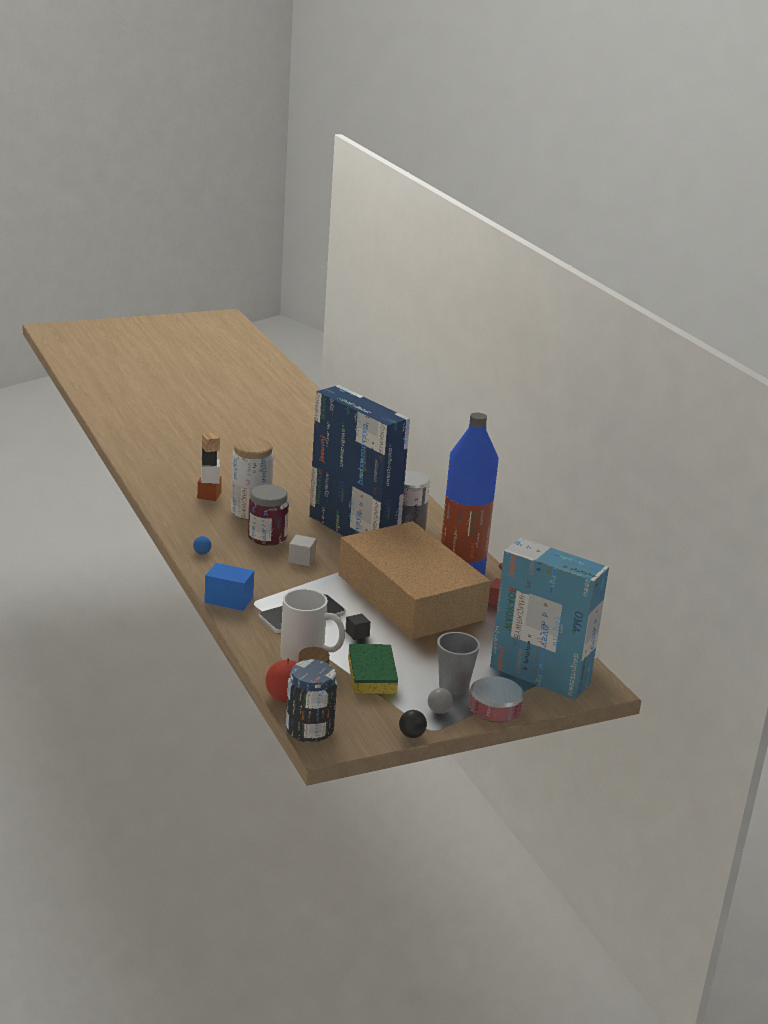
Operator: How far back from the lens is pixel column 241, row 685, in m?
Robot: 3.86
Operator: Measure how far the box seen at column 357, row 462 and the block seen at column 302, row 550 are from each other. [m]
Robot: 0.20
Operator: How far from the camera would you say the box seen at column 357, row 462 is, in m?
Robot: 2.68
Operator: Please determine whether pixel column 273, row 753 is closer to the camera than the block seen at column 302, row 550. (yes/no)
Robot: No
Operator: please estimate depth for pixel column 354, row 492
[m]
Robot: 2.70
